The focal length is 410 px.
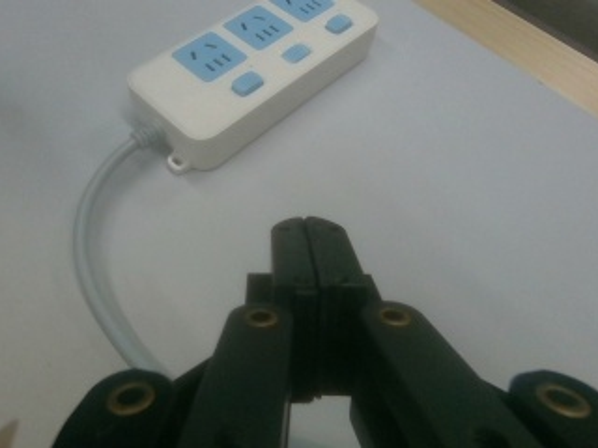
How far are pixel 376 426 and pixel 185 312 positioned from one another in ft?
0.478

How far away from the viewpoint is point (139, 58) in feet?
0.900

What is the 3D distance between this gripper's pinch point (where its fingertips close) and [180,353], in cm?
10.7

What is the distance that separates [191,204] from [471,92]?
21.6 centimetres

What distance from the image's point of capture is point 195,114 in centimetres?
21.8

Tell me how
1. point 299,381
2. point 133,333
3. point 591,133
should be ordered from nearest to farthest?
1. point 299,381
2. point 133,333
3. point 591,133

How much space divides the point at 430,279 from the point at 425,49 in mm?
190

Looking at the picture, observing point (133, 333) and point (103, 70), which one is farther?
point (103, 70)

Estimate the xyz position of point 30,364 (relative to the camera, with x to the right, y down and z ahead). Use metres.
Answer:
(-0.121, 0.064, 0.174)

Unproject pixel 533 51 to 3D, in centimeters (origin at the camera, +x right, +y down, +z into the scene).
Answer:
(20.6, -15.3, 37.2)

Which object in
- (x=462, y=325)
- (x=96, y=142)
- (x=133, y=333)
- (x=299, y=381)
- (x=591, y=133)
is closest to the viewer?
(x=299, y=381)

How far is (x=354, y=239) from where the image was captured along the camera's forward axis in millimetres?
229

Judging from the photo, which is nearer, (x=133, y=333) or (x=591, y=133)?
(x=133, y=333)

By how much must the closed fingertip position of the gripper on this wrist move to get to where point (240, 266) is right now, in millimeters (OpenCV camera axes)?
(-31, 16, 99)

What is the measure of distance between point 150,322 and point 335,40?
0.204 m

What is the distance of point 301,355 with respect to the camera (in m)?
0.082

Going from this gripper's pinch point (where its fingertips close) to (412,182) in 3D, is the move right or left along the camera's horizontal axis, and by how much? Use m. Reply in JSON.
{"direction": "right", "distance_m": 0.068}

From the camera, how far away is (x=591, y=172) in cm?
27.7

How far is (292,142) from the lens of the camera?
0.837 feet

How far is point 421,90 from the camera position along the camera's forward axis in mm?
294

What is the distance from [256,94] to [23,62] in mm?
167

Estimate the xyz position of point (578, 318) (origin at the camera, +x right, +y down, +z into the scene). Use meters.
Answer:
(0.147, 0.050, 0.225)

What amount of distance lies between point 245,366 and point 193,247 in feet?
0.525

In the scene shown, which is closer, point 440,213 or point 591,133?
point 440,213

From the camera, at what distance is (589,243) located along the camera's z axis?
24.9cm

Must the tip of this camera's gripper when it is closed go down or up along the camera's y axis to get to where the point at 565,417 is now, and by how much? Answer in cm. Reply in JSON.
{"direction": "down", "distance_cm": 1.9}

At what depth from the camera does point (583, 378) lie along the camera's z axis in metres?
0.210
